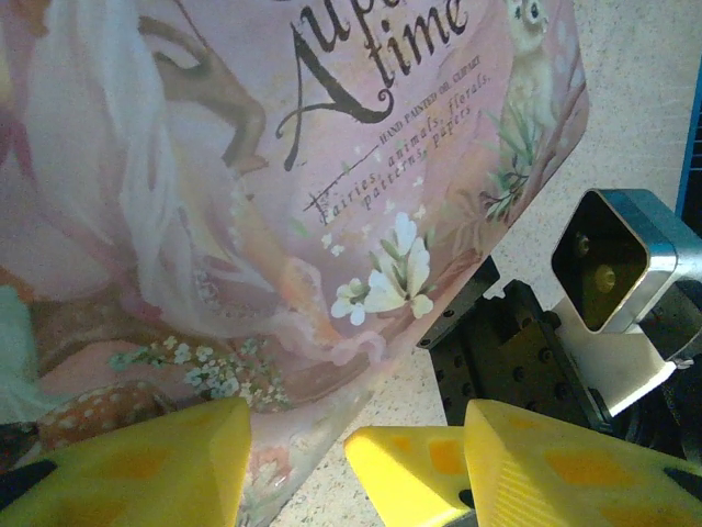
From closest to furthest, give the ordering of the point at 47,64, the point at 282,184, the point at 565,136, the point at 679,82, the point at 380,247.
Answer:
1. the point at 47,64
2. the point at 282,184
3. the point at 380,247
4. the point at 565,136
5. the point at 679,82

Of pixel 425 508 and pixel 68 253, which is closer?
pixel 68 253

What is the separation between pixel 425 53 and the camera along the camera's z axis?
0.110 metres

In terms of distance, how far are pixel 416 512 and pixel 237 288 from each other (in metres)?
0.092

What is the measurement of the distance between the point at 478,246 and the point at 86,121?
0.375 feet

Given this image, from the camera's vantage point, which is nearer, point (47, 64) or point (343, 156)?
point (47, 64)

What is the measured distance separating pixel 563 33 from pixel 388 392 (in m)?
0.197

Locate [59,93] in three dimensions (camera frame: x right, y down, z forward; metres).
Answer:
(-0.045, -0.026, 0.065)

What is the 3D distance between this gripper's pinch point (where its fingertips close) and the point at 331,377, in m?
0.020

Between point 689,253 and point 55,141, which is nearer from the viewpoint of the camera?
point 55,141

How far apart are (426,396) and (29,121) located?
10.21 inches

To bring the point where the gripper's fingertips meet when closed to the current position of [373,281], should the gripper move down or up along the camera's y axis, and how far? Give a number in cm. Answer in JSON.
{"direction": "up", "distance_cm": 2.9}

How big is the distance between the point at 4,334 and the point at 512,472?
8.3 centimetres

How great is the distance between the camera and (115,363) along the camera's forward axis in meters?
0.078

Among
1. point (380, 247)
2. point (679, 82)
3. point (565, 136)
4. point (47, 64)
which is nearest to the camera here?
point (47, 64)

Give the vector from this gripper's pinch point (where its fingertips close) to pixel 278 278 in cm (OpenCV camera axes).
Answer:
(-1.8, -3.1, 0.3)

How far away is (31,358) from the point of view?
69 millimetres

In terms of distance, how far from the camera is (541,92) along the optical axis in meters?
0.148

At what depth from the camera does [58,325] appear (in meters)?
0.071

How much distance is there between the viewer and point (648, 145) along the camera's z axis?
453 millimetres

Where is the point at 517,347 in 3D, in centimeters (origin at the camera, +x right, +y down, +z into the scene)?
(7.3, 3.7, 18.8)

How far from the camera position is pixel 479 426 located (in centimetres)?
8.2

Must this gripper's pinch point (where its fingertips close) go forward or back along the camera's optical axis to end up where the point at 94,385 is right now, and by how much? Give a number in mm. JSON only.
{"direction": "back", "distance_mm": 17}

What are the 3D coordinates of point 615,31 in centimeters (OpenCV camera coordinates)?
(22.8, -20.0, 36.4)

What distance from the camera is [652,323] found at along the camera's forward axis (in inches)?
5.52

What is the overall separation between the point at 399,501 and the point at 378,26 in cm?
13.4

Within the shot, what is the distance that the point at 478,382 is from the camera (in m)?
0.203
